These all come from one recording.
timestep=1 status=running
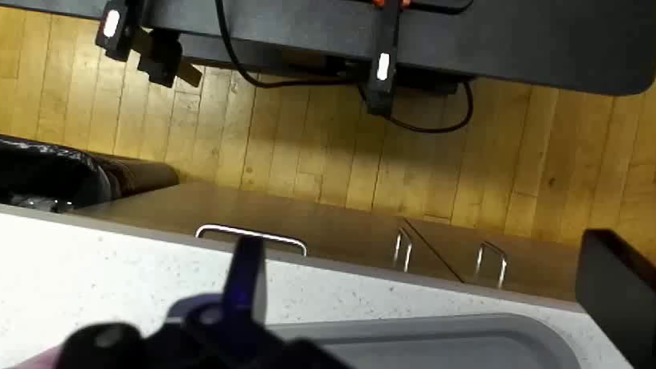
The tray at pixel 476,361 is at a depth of 41 cm.
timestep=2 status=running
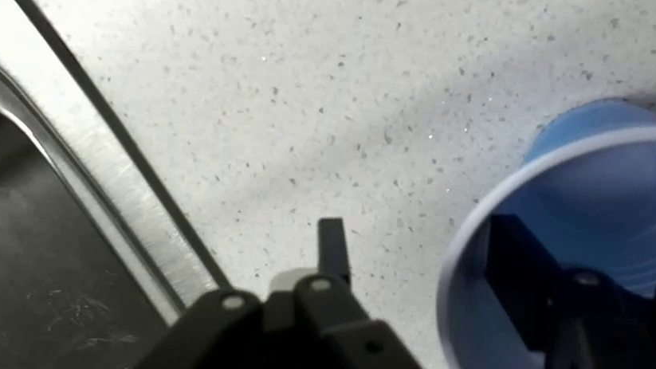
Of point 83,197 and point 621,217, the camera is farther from point 83,197.
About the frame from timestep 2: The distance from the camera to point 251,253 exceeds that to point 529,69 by 5 cm.
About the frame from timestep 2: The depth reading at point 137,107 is 26 cm.
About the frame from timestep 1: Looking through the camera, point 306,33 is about 45 cm away.
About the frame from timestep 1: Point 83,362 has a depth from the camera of 10 cm.
